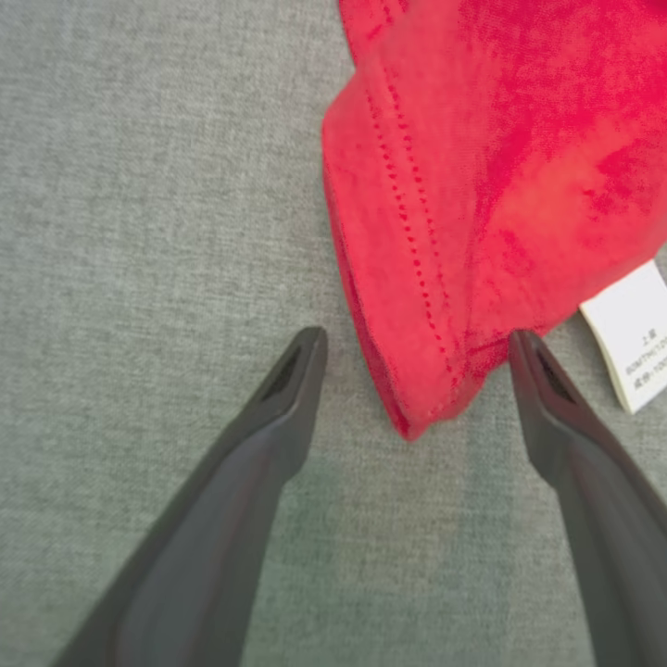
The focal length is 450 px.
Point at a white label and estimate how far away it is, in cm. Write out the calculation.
Position in the image: (639, 333)
Edge pixels: (615, 283), (664, 389)
Apparent size = √((664 − 615)² + (389 − 283)²) = 117 px
Actual size ≈ 3.1 cm
Depth = focal length × actual size / apparent size = 450 × 3.1 / 117 = 11.9 cm
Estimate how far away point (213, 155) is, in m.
0.11
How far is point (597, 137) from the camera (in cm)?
12.3
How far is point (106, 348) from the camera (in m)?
0.10
